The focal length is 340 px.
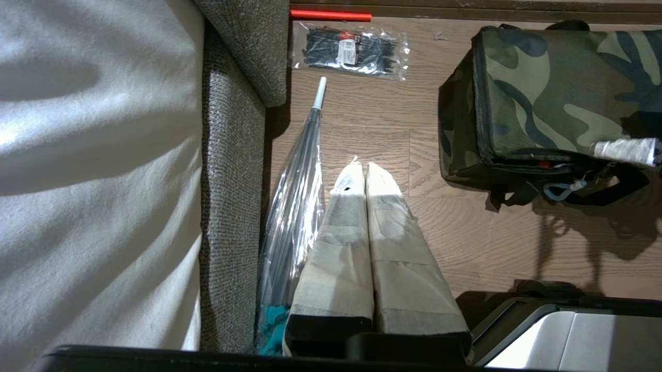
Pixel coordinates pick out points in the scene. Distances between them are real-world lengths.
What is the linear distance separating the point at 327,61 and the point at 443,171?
31.6 cm

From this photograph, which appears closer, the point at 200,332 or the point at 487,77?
the point at 200,332

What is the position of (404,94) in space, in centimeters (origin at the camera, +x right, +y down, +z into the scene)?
(15.0, -19.6, 66.6)

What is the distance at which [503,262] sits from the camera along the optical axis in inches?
24.39

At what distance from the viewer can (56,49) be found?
150 millimetres

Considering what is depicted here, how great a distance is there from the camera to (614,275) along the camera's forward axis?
612mm

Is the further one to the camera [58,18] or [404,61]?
[404,61]

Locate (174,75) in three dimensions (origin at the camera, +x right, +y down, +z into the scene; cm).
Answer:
(-11.8, -8.9, 25.4)

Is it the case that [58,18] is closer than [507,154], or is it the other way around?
[58,18]

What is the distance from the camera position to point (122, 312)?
7.90 inches

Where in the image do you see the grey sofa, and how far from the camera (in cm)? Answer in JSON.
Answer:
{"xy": [232, 154], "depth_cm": 37.1}

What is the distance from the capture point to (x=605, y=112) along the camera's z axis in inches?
18.38

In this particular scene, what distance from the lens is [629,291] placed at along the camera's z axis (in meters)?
0.612

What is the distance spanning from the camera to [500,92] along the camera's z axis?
1.531 ft

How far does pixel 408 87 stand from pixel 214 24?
457 millimetres

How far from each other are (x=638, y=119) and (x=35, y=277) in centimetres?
66.5

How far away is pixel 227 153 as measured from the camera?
0.355 meters

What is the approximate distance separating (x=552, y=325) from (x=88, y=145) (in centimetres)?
44.4
